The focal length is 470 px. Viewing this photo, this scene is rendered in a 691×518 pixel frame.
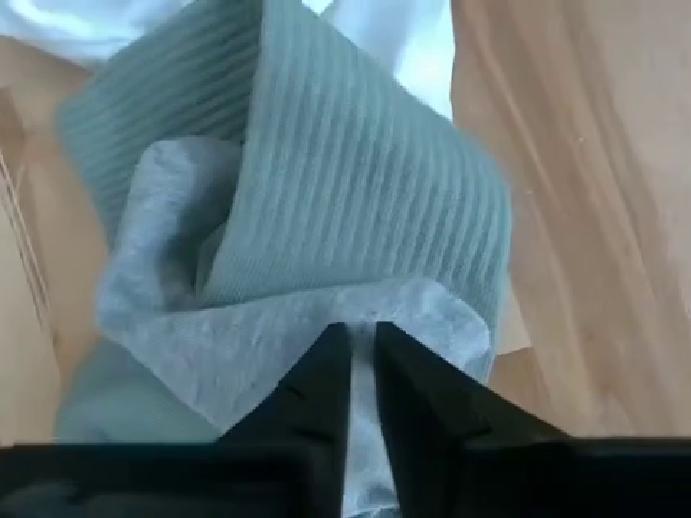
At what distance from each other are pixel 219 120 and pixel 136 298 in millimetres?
63

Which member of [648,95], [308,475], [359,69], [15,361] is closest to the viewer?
[308,475]

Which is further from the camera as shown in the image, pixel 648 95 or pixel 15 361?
pixel 15 361

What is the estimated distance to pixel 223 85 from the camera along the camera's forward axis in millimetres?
146

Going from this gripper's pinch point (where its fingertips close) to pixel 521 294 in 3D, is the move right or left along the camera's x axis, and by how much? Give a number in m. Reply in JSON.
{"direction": "right", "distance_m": 0.059}

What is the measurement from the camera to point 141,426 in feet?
0.58

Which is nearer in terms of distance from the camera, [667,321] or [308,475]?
[308,475]

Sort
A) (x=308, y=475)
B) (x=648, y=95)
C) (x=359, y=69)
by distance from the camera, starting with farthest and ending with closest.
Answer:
(x=648, y=95) → (x=359, y=69) → (x=308, y=475)

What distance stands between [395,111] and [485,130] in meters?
0.06

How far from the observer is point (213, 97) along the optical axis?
14.9 cm

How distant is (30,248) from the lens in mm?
192

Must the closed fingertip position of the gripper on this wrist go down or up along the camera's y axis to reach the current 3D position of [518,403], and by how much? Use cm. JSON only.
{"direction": "down", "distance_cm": 3.5}

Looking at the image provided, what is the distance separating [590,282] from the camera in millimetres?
171

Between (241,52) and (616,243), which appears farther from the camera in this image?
(616,243)

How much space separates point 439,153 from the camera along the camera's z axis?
0.440 ft

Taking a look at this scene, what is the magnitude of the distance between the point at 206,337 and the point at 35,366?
12.4cm

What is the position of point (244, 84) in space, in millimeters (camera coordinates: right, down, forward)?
(-32, -55, 144)

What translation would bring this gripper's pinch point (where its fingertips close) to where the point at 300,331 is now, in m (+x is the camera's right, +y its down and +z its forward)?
(-0.017, 0.000, 0.009)

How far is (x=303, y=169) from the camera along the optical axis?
0.13 m

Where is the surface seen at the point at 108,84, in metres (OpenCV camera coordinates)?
(-0.082, -0.060, 0.156)

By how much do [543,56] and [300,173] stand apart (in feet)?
0.35

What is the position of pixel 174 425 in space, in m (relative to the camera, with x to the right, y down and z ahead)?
(-0.065, 0.063, 0.173)

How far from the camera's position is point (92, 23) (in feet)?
0.51

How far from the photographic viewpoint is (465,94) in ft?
0.57

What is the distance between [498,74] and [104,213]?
0.16 metres

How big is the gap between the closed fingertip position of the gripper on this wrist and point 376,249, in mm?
30

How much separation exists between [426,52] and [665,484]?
0.542 ft
